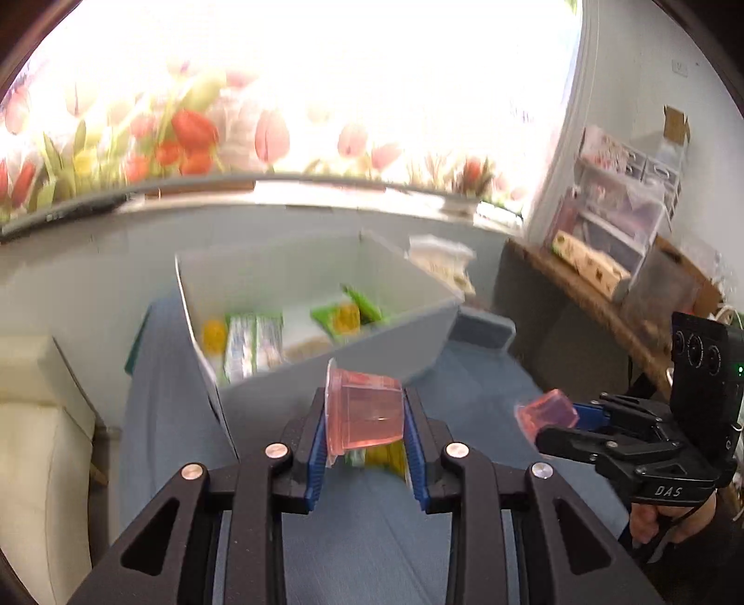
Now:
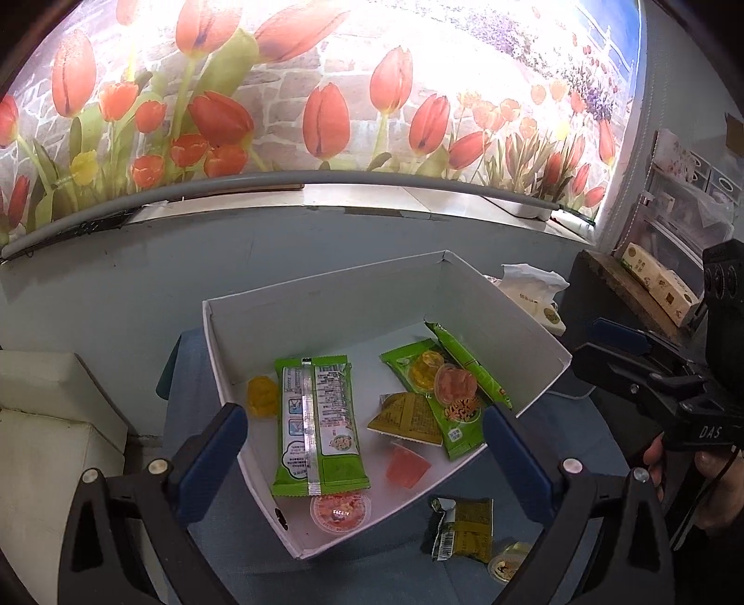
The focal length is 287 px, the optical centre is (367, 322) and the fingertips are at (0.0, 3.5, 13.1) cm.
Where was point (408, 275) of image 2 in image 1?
[331, 247]
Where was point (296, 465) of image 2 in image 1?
[235, 376]
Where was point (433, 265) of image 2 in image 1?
[352, 241]
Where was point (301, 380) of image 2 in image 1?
[245, 325]
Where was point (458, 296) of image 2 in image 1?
[373, 265]
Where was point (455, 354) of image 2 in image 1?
[369, 307]
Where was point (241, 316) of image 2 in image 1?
[202, 269]
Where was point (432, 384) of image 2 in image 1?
[349, 328]
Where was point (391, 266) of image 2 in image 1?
[319, 240]
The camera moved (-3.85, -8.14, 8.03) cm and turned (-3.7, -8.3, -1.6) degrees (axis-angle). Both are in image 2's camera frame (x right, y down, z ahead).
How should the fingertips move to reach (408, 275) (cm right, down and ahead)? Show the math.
In image 1: (331, 247)
Lens distortion: small
Without the rotation = (331, 247) rotated by (3.7, 8.3, 1.6) degrees = (375, 227)
Parallax in y = 227 - 275 = -48 px
Pixels from centre = 227 - 322 = -95 px
Depth = (focal length · move down - pixels from centre · move ahead) / parallax = (287 · (-8.14) - (-95) · 8.03) / (-48) = (-2336.18 - (-762.85)) / (-48) = -1573.33 / (-48) = 32.8 cm
Right of the camera ≈ 4.9 cm
Down from the camera ≈ -5.6 cm
From the fingertips = (right, down, depth) - fingertips = (4.9, -5.6, 32.8) - (0.0, 3.5, 13.1) = (4.9, -9.1, 19.7) cm
Between the fingers? no
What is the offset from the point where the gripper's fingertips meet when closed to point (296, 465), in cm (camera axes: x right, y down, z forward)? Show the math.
In image 1: (235, 376)
Lens distortion: too large to triangulate
Estimated depth ≈ 20.6 cm
Right of the camera ≈ -5.7 cm
Down from the camera ≈ 11.5 cm
From the fingertips = (right, down, depth) - fingertips = (-5.7, 11.5, 20.6) - (0.0, 3.5, 13.1) = (-5.7, 8.0, 7.5) cm
Between the fingers? no
